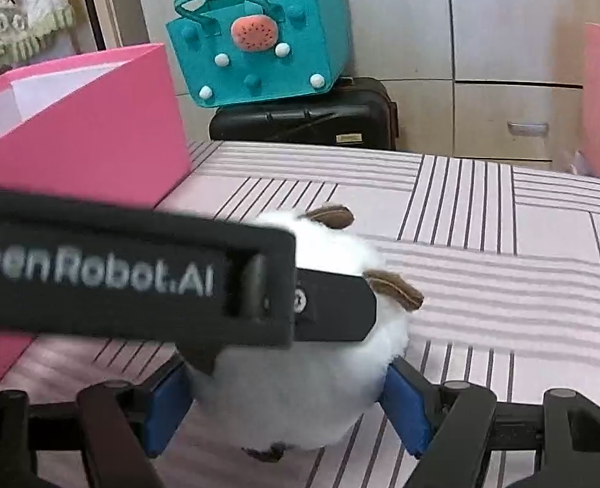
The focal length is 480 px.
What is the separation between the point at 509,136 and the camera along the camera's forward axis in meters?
1.030

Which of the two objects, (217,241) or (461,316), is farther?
(461,316)

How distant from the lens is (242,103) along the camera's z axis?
92.7 centimetres

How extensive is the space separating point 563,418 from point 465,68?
3.377 ft

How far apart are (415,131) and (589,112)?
1.393 feet

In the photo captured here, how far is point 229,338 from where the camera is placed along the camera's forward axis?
0.074 metres

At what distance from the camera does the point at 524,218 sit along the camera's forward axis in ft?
0.960

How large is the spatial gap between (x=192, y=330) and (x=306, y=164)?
324mm

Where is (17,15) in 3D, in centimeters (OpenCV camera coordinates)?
(-72.1, -59.5, 98.6)

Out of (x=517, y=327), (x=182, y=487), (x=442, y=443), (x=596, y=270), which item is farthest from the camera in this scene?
(x=596, y=270)

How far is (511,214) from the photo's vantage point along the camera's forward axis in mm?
296

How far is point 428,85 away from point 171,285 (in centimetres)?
104.9

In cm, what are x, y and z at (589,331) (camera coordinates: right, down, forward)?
(14.6, 4.3, 20.8)

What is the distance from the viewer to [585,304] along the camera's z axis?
22.3cm

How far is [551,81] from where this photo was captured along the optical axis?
92.9 centimetres

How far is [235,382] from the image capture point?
5.11 inches

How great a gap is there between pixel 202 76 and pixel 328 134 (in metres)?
0.276

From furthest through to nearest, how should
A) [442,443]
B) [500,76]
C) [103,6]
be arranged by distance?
[103,6] → [500,76] → [442,443]

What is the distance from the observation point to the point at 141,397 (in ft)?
0.321

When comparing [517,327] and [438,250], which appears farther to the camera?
[438,250]

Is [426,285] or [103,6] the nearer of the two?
[426,285]

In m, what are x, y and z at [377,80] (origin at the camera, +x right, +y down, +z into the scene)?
(0.168, -0.349, 0.985)

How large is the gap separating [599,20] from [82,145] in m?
1.045
